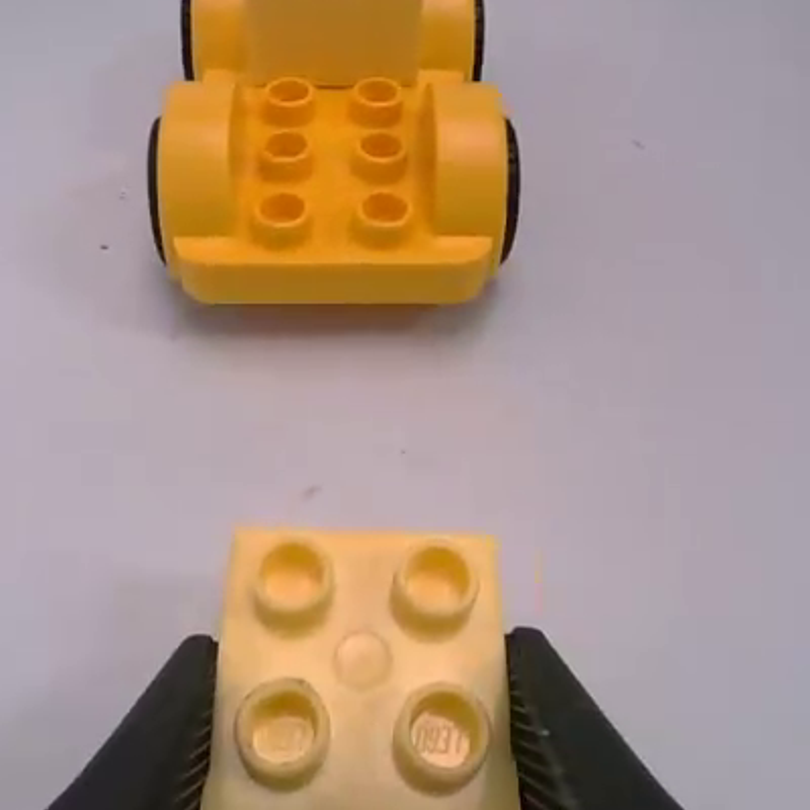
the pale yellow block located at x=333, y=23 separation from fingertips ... 4.4 inches.
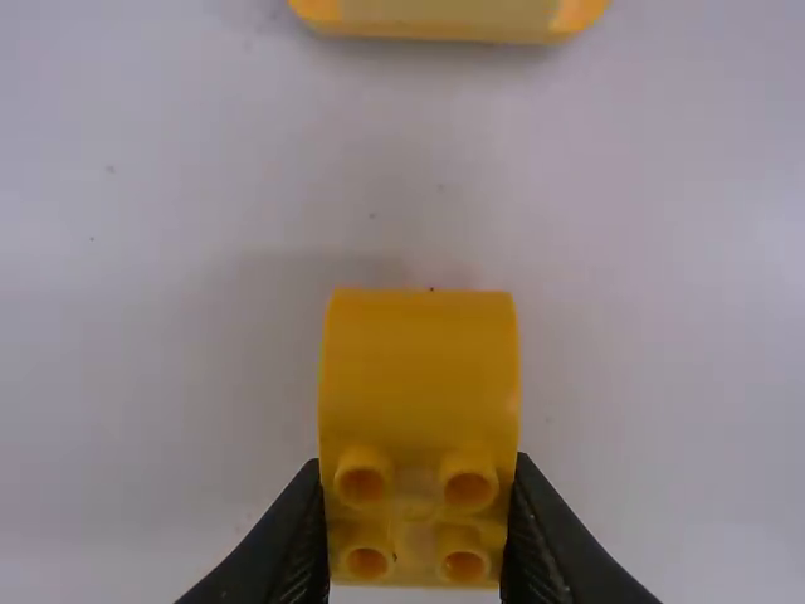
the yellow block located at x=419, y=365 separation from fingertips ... 1.2 inches.
